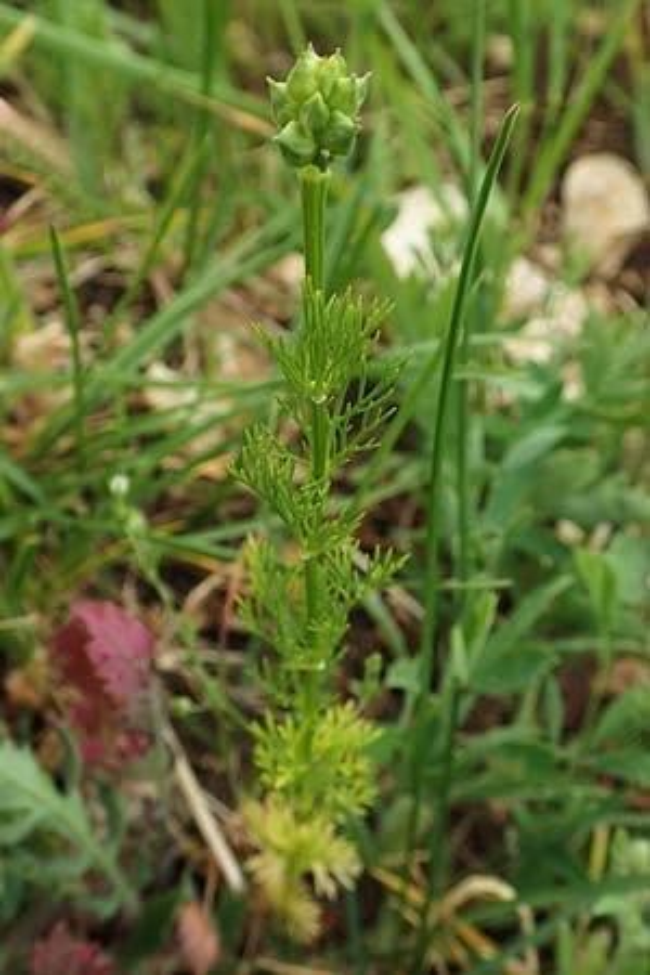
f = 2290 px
Operator: Estimate the true distance between the green plant @ 317,529 and the red-tinged plant @ 105,681.
(1) 12.5 centimeters (2) 2.5 centimeters (3) 7.3 centimeters (4) 4.3 centimeters
Robot: 1
Operator: Judge whether the slender green stalk @ 432,536 lies more than 34 centimeters away from the camera.
(1) Yes (2) No
Robot: 1
Operator: Camera distance of the green plant @ 317,529?
(1) 46.9 centimeters (2) 190.4 centimeters (3) 119.3 centimeters (4) 74.8 centimeters
Robot: 1
Operator: What's the camera depth reading for pixel 326,531?
(1) 92.1 centimeters (2) 47.1 centimeters
Robot: 2
Operator: Say which is more distant from the camera: the red-tinged plant @ 105,681 or pixel 74,230.
(1) the red-tinged plant @ 105,681 (2) pixel 74,230
Robot: 2
Operator: Check: pixel 7,141 nearer than 40 centimeters to camera?
(1) Yes (2) No
Robot: 2
